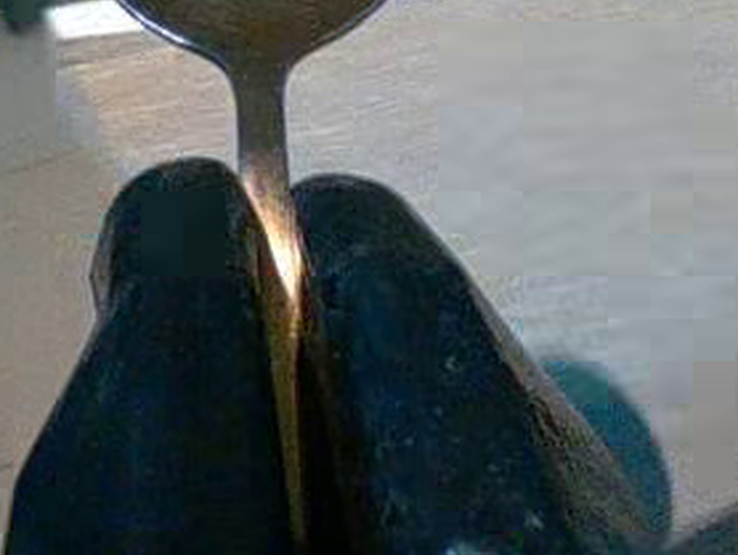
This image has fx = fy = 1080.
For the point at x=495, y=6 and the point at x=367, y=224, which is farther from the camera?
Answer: The point at x=495, y=6
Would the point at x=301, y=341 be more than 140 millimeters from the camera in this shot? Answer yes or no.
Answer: No
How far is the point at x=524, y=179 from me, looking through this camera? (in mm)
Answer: Around 337 millimeters
